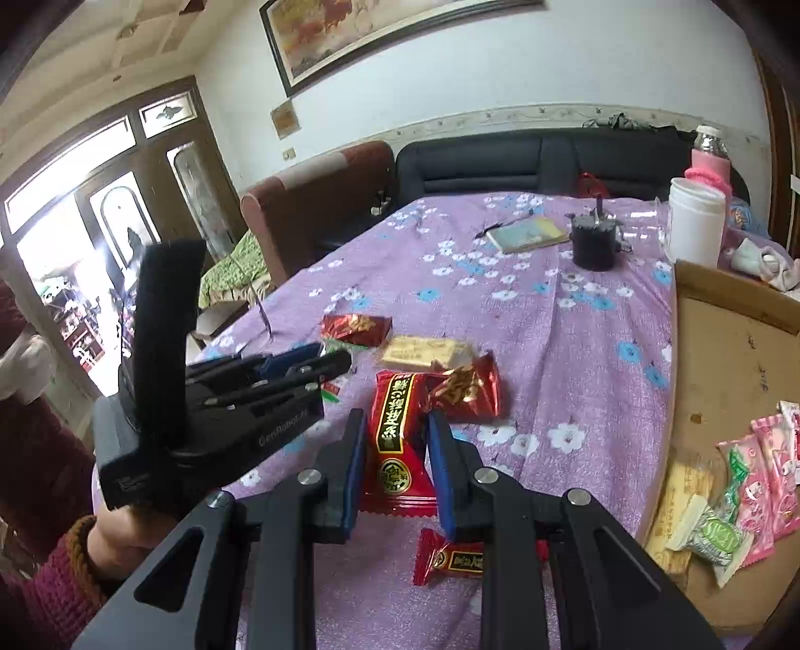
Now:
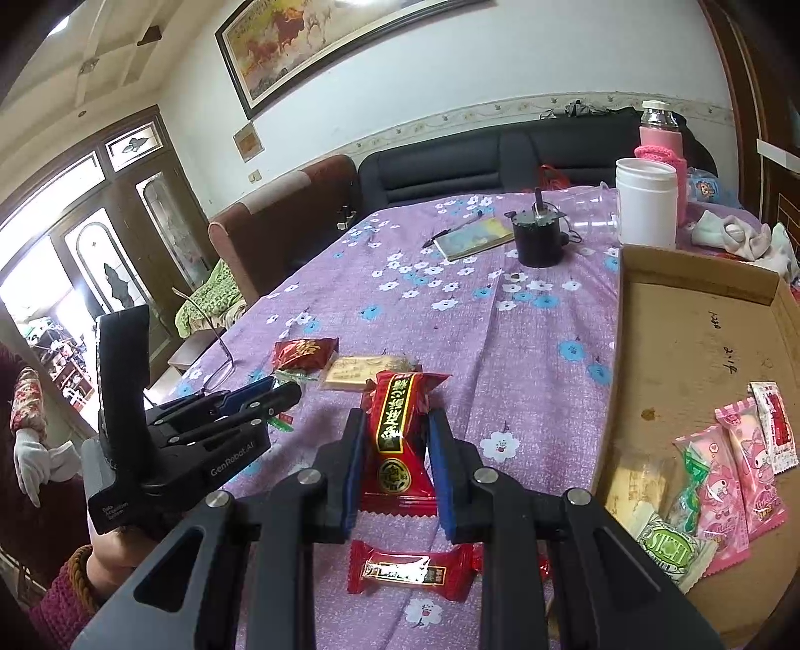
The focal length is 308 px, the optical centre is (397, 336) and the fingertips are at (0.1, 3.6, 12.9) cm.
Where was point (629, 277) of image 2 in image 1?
[679, 291]
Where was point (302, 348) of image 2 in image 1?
[355, 323]
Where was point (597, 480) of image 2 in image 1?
[662, 472]
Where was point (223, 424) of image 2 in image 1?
[266, 388]
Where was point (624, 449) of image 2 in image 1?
[679, 447]
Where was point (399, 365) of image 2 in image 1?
[464, 349]
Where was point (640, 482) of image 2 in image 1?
[693, 477]
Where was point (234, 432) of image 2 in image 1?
[285, 397]
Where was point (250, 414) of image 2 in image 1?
[302, 378]
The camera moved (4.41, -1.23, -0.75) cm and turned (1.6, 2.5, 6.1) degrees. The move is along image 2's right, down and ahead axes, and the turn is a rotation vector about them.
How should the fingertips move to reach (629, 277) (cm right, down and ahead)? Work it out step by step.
Same point in image 1: (679, 291)
Lens distortion: too large to triangulate
Depth: about 23.3 cm
Right of the camera: about 22.6 cm
Down from the camera: about -5.8 cm
From the fingertips = (right, down, depth) - fingertips = (22.6, -5.8, 23.3) - (0.1, 3.6, 12.9) = (22.5, -9.4, 10.4) cm
Is that point where the fingertips would close? no
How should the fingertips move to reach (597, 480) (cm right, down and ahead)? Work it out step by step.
Same point in image 1: (662, 472)
Lens distortion: too large to triangulate
Depth: about 11.2 cm
Right of the camera: about 9.6 cm
Down from the camera: about 6.9 cm
From the fingertips = (right, down, depth) - fingertips = (9.6, 6.9, 11.2) - (0.1, 3.6, 12.9) = (9.5, 3.3, -1.7) cm
Is that point where the fingertips would close? no
